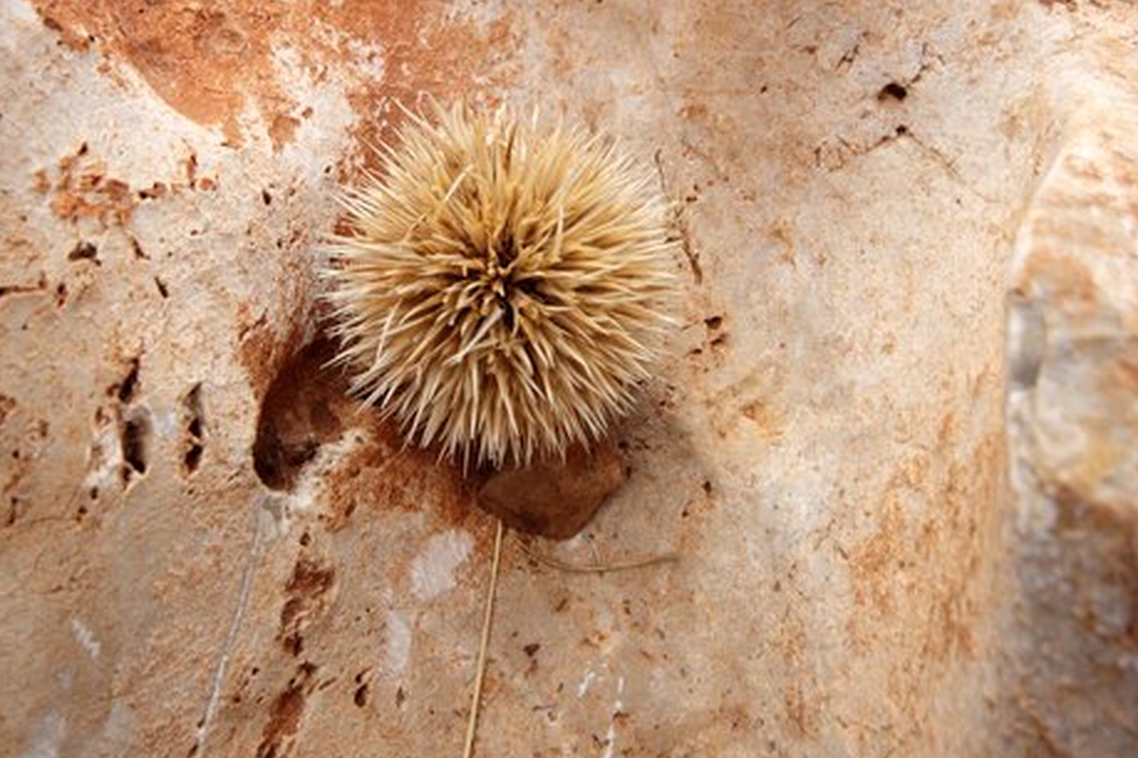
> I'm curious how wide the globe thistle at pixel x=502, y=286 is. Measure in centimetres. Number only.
4.8
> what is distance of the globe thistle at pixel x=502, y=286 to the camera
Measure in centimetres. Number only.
15.8
